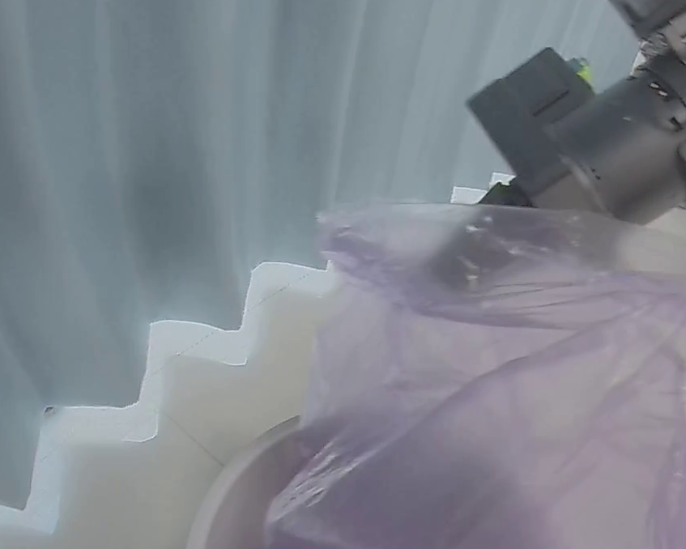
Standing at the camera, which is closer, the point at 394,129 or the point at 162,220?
the point at 162,220

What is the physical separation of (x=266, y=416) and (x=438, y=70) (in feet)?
2.21

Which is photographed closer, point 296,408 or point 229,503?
point 229,503

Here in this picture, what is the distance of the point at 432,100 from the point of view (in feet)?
2.67

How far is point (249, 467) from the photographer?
263mm

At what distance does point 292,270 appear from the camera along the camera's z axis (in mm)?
867

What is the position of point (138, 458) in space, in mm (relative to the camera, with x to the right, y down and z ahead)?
(-283, 222, 523)

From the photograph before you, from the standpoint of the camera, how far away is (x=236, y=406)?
606mm

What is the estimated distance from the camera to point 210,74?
0.47m

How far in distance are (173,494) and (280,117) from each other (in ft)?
1.71

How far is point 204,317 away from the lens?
65.7 centimetres

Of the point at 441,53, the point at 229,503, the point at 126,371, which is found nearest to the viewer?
the point at 229,503

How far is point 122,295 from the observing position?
56.8 centimetres

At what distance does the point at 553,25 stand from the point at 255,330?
39.20 inches

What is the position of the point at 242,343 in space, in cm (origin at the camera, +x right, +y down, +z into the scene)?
(-16.9, 10.9, 71.7)

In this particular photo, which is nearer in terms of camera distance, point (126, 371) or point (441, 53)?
point (126, 371)

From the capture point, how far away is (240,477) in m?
0.26

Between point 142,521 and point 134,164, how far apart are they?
16.44 inches

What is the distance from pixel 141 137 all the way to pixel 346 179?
0.37 m

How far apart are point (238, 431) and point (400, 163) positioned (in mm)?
584

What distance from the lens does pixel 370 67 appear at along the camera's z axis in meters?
0.67

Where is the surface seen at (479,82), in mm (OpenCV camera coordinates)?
(269, -431, 875)

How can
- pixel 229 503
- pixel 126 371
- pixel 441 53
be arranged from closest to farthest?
pixel 229 503, pixel 126 371, pixel 441 53
